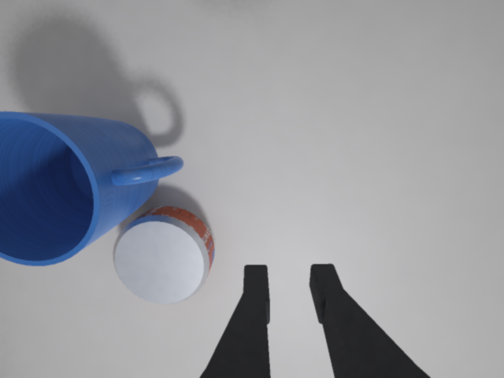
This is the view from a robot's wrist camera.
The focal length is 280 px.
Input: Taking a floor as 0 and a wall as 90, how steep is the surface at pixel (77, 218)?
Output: 88 deg.
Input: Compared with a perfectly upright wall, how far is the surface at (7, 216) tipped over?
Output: 0 deg.
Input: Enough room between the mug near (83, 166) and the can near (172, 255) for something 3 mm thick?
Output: Yes.
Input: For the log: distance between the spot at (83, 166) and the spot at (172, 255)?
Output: 116 mm.
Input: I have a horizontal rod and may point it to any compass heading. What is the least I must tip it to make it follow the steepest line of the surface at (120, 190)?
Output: 90 deg.
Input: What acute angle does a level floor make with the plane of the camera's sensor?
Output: 14 deg.
